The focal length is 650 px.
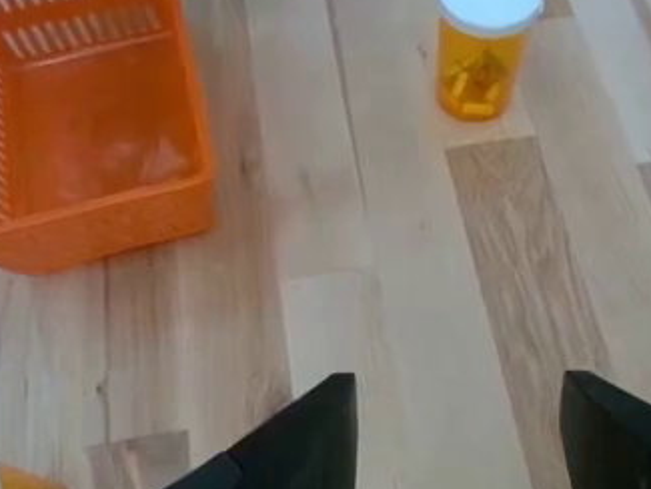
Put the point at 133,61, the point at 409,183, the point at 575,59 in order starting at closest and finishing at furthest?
the point at 409,183
the point at 575,59
the point at 133,61

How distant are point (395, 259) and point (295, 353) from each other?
0.061 metres

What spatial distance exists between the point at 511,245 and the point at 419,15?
14.8 cm

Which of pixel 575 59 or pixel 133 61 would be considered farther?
pixel 133 61

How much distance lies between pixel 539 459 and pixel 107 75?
0.934 feet

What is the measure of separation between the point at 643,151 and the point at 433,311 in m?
0.136

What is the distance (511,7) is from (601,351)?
0.491 feet

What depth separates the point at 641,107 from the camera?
318 mm

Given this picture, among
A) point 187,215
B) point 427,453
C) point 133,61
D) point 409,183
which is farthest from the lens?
point 133,61

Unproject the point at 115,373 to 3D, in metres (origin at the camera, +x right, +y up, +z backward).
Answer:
(-0.087, -0.055, -0.282)

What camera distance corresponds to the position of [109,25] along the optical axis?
0.356 metres

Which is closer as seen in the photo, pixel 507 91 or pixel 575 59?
pixel 507 91

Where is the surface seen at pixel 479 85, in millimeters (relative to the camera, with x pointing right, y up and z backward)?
(72, 74, -301)

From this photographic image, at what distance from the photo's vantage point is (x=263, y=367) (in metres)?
0.275

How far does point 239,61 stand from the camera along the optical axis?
356 millimetres

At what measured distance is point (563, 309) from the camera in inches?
10.73

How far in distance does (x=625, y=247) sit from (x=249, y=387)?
0.179m

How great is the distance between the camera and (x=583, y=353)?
262 mm

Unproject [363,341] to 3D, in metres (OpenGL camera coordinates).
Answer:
(0.017, -0.042, -0.276)

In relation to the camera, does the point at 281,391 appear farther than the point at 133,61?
No

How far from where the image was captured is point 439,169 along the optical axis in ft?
1.024

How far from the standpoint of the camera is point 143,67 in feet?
1.173

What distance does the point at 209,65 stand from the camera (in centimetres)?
35.7
